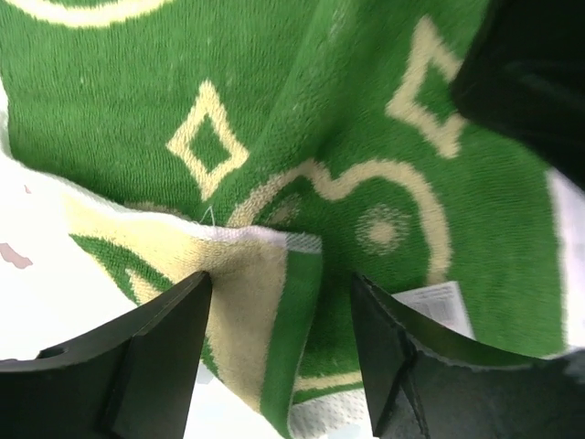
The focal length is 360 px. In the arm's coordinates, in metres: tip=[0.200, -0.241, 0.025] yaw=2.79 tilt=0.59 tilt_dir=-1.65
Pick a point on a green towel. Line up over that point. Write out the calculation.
Green towel: pixel (303, 116)
Where the gripper would land: (278, 281)
Offset right in the picture ~ 0.010 m
Offset up in the picture ~ 0.065 m
Picture right, in the arm's axes = (cos(yaw), sin(yaw)) = (cos(2.79), sin(2.79)) = (-0.939, 0.344)
Picture up, in the arm's axes = (-sin(yaw), cos(yaw)) = (-0.344, -0.939)
Move = offset right * picture right + offset up * picture up = 0.010 * (-0.939, 0.344) + 0.065 * (-0.344, -0.939) = (-0.032, -0.058) m
Goal = tip + move = (0.200, -0.241) + (-0.032, -0.058) = (0.168, -0.299) m
Length of the move = sqrt((-0.032)**2 + (-0.058)**2) = 0.066 m
Lined up before moving (within 0.02 m)? 0.066 >= 0.02, so no
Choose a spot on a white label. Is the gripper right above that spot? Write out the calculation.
White label: pixel (440, 302)
Where the gripper would land: (278, 281)
Offset right in the picture ~ 0.067 m
Offset up in the picture ~ -0.009 m
Picture right, in the arm's axes = (cos(yaw), sin(yaw)) = (cos(2.79), sin(2.79)) = (-0.939, 0.344)
Picture up, in the arm's axes = (-sin(yaw), cos(yaw)) = (-0.344, -0.939)
Move = offset right * picture right + offset up * picture up = 0.067 * (-0.939, 0.344) + (-0.009) * (-0.344, -0.939) = (-0.060, 0.031) m
Goal = tip + move = (0.200, -0.241) + (-0.060, 0.031) = (0.140, -0.210) m
Length of the move = sqrt((-0.060)**2 + 0.031**2) = 0.068 m
Lined up (within 0.02 m)? 0.068 >= 0.02, so no
